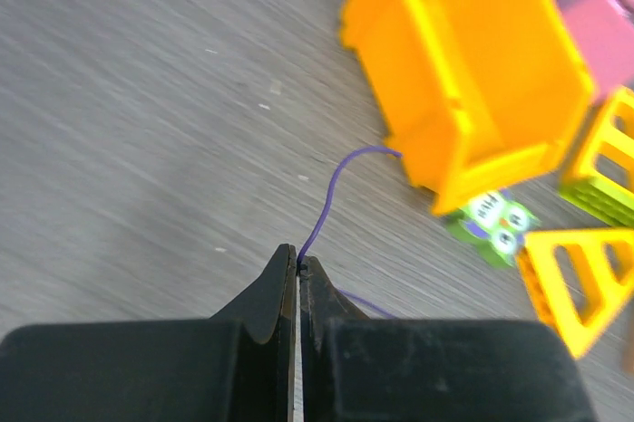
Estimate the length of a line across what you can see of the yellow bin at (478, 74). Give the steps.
Real span ≈ 12.9 cm
Edges: (384, 114), (567, 34)
Apparent span = √((567 − 384)² + (114 − 34)²) = 200 px
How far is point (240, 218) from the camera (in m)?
0.246
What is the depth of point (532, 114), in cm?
29.1
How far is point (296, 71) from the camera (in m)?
0.279
